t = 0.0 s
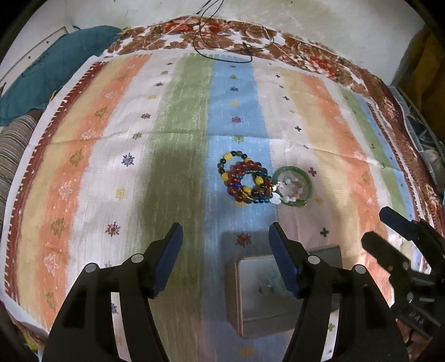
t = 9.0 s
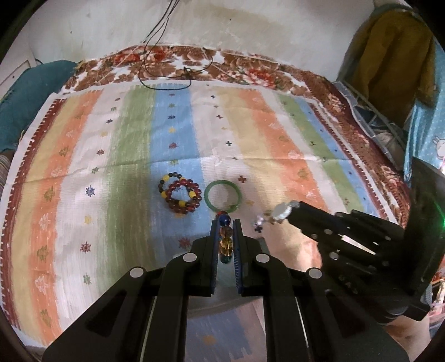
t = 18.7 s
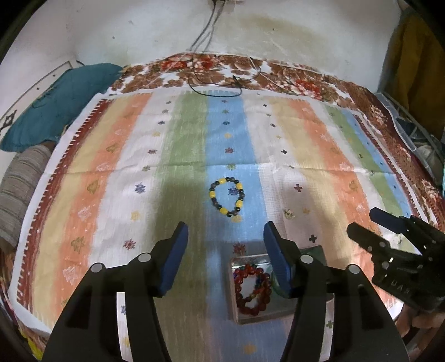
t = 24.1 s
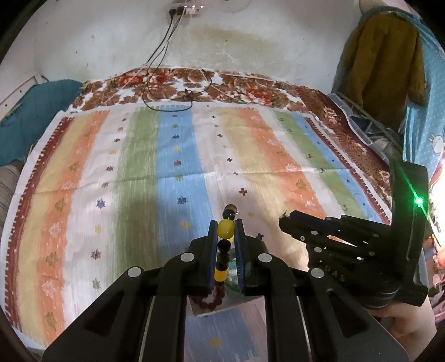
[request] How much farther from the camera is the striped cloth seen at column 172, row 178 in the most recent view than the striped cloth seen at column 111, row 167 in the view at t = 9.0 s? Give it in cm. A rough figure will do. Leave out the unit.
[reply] 8
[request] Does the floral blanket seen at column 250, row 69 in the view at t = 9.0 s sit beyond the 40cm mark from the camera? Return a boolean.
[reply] True
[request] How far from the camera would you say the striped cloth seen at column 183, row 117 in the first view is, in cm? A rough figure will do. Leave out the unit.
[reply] 31
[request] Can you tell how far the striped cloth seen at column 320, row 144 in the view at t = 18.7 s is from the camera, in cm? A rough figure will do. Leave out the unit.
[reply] 45
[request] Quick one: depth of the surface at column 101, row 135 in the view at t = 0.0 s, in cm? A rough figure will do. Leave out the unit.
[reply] 26
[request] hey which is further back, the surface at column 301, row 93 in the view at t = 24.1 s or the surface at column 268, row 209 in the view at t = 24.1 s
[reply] surface at column 301, row 93 in the view at t = 24.1 s
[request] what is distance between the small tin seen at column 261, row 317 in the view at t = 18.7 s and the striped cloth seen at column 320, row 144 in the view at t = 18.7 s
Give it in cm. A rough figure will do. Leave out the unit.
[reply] 47
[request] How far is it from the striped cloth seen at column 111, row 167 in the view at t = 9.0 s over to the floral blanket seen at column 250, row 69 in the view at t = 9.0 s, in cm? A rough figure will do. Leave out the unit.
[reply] 77
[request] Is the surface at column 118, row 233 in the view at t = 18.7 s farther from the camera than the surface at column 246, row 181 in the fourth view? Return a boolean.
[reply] False
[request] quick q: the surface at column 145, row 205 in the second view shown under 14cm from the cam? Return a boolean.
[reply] False
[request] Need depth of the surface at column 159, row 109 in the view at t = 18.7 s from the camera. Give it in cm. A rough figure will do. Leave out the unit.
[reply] 49
